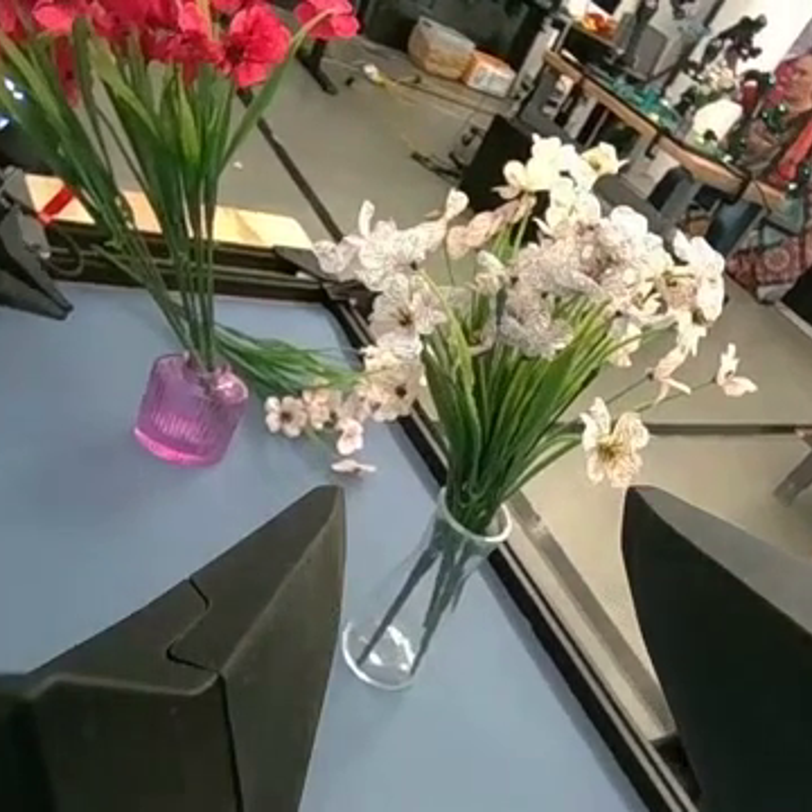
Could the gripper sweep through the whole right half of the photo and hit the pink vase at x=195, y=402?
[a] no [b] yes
a
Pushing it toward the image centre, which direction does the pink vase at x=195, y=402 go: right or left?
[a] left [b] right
b
